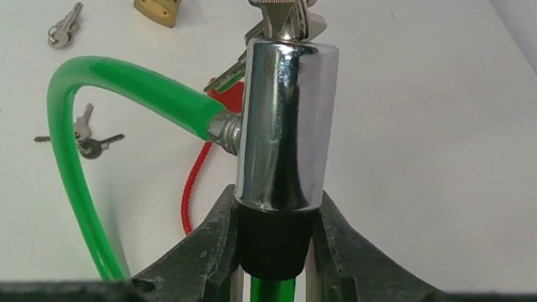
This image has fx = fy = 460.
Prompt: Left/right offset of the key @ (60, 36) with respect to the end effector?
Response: 16.6 centimeters to the left

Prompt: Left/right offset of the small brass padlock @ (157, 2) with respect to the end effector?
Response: 9.9 centimeters to the left

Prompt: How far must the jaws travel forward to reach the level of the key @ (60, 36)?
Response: 20.1 centimeters

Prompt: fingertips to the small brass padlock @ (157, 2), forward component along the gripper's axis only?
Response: 24.3 centimeters

